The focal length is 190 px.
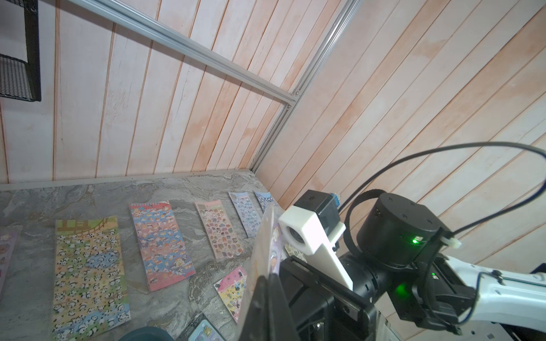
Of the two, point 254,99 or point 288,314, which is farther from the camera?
point 254,99

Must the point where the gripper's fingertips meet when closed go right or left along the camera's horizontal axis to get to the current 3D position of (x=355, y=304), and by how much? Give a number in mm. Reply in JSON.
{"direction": "right", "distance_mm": 71}

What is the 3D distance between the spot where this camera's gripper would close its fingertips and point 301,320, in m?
0.08

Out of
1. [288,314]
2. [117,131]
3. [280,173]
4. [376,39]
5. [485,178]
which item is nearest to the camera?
[288,314]

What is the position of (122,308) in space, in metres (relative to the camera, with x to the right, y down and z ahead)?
(-0.259, 0.222, 0.339)

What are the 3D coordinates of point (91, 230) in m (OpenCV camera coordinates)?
(-0.374, 0.111, 0.404)

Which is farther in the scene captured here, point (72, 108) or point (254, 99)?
point (254, 99)

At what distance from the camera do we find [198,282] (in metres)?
0.44

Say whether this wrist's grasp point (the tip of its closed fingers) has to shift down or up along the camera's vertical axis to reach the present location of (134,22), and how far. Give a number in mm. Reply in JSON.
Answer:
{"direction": "up", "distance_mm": 316}

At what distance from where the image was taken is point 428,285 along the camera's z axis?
0.647 ft

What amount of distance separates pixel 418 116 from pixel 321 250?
2.214 feet

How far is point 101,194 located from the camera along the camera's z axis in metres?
0.47

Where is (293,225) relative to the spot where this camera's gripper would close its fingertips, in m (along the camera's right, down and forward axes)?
(0.020, -0.014, 0.052)

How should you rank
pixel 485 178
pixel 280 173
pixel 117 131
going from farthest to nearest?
1. pixel 280 173
2. pixel 485 178
3. pixel 117 131

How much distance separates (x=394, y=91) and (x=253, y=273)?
2.518 ft

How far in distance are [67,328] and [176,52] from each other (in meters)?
0.53

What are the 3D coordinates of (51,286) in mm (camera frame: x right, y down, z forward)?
(-361, 174, 317)

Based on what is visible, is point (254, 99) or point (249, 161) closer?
point (254, 99)

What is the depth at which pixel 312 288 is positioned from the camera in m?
0.17

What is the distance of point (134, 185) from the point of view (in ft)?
1.76

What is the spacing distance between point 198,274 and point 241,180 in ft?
1.41

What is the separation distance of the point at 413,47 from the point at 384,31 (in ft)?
0.35

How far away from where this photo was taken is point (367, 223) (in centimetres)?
21.4

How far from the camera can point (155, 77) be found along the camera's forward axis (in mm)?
464

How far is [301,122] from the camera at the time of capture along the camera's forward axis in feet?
2.75

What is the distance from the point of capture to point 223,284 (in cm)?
46.7

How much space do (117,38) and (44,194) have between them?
345 millimetres
